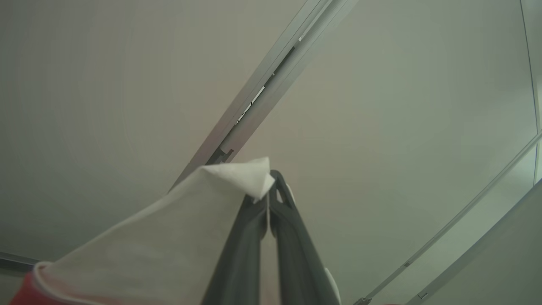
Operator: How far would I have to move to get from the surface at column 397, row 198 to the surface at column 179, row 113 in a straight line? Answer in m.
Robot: 0.709
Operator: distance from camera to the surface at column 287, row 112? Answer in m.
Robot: 0.434
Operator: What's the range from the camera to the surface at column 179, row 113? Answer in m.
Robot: 0.358
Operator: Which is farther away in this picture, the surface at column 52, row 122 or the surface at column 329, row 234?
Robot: surface at column 329, row 234
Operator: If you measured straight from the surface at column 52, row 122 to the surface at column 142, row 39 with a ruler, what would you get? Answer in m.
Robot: 0.187
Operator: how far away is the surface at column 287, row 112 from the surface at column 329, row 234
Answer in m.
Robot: 0.444
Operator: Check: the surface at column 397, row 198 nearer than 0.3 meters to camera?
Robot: no
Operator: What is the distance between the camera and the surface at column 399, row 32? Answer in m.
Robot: 0.412
